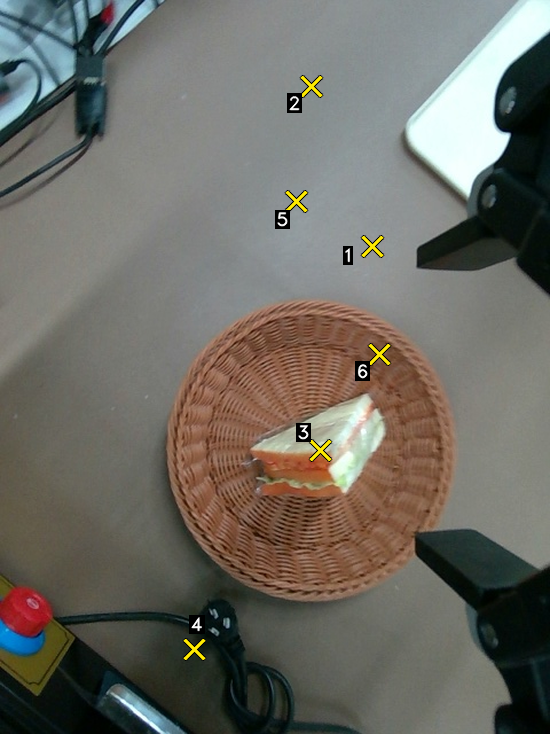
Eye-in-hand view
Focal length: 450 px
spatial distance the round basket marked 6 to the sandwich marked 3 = 16 cm
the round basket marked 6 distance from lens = 49 cm
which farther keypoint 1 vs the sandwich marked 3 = keypoint 1
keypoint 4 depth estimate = 44 cm
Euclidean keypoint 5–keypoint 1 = 11 cm
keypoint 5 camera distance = 54 cm
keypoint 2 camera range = 57 cm
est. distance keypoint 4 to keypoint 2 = 67 cm
